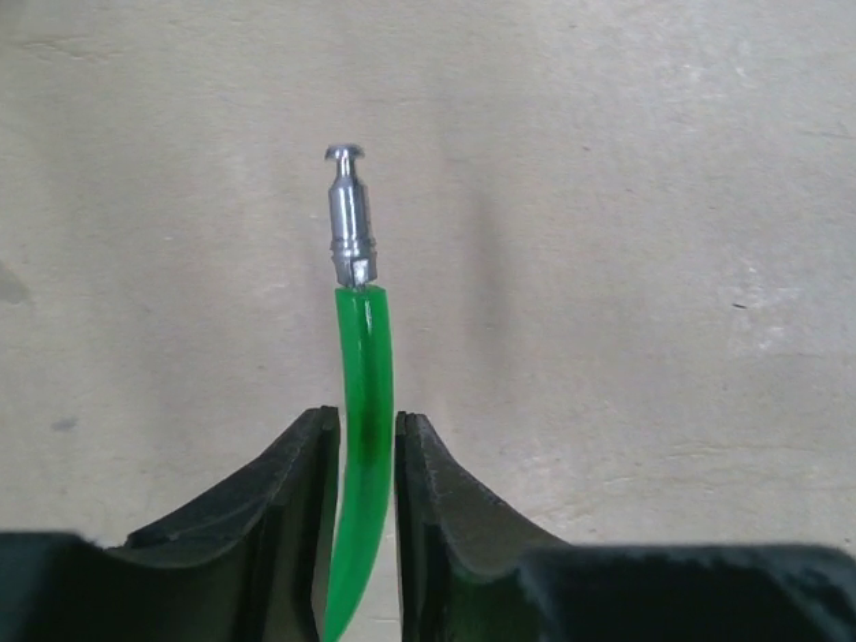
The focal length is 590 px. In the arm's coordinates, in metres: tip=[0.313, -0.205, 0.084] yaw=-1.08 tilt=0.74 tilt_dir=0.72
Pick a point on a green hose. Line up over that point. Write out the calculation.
Green hose: pixel (361, 303)
Where the gripper would land: (365, 429)
Error right in the picture: about 0.000 m
Error up in the picture: about 0.033 m
Picture right, in the arm's axes = (cos(yaw), sin(yaw)) = (cos(-1.08), sin(-1.08)) = (0.471, -0.882)
Picture up, in the arm's axes = (-sin(yaw), cos(yaw)) = (0.882, 0.471)
Move = error right * picture right + error up * picture up = 0.000 * (0.471, -0.882) + 0.033 * (0.882, 0.471) = (0.029, 0.016) m
Goal = tip + move = (0.313, -0.205) + (0.029, 0.016) = (0.342, -0.189) m
Length of the move = sqrt(0.029^2 + 0.016^2) = 0.033 m
Lined up to begin with (within 0.02 m)? 0.033 >= 0.02, so no
